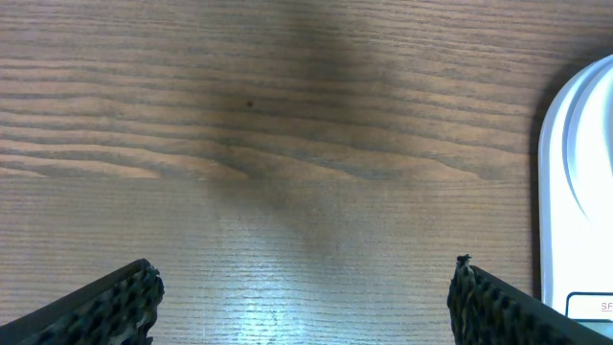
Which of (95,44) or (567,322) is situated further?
(95,44)

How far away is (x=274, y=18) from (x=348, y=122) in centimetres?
9.2

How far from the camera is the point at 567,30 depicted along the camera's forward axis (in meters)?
0.233

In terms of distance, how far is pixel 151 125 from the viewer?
0.702 ft

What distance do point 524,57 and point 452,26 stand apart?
0.058 meters

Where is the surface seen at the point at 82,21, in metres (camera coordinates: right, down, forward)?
(-0.160, -0.107, 0.218)

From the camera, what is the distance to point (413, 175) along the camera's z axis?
21.8cm

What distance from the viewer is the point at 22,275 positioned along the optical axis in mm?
202

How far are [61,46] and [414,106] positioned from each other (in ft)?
0.829

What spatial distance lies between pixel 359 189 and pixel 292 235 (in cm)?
5.6

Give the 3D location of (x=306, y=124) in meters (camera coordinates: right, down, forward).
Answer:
(-0.002, -0.034, 0.218)

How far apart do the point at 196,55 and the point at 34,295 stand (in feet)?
0.631

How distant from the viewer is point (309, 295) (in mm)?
208

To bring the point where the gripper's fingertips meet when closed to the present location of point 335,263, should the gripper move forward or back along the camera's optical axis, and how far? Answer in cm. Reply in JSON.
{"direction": "forward", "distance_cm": 11.6}

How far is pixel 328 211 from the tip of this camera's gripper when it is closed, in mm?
120

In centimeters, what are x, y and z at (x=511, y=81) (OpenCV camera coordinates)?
(15.0, -6.7, 22.7)

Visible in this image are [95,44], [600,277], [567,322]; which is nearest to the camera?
[567,322]

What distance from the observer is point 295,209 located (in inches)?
8.38

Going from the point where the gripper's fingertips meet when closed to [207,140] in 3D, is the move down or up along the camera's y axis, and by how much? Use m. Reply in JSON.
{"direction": "up", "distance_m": 0.056}

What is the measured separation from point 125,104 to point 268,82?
0.328ft

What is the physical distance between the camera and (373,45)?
22.5cm

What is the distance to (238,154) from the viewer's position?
214 millimetres

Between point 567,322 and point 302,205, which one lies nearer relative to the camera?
point 567,322

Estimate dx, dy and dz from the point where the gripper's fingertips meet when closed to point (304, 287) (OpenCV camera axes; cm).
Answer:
(-0.2, 4.3, 11.3)

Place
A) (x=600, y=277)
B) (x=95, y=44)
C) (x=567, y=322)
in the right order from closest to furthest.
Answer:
1. (x=567, y=322)
2. (x=600, y=277)
3. (x=95, y=44)

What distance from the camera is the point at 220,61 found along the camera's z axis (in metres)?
0.220
